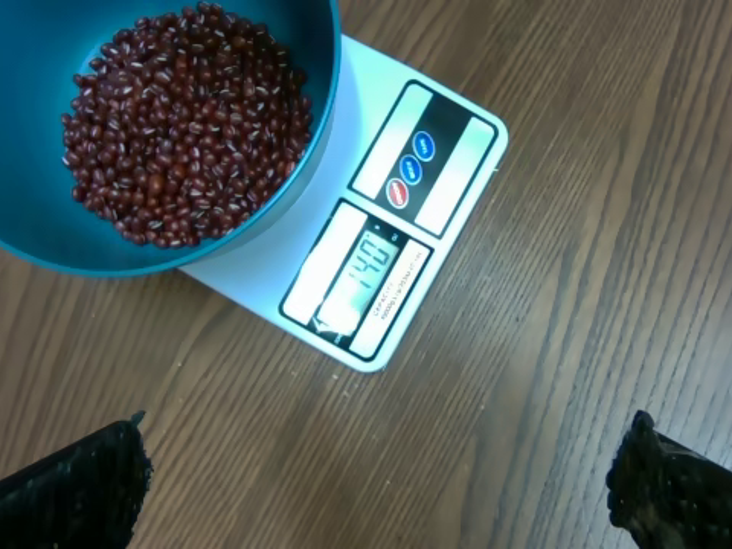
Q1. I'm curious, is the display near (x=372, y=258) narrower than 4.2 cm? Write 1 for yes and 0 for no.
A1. 1

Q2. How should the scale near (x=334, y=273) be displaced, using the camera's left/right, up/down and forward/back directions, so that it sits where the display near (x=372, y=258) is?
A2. 1.9 cm to the right / 0.8 cm up / 0.0 cm forward

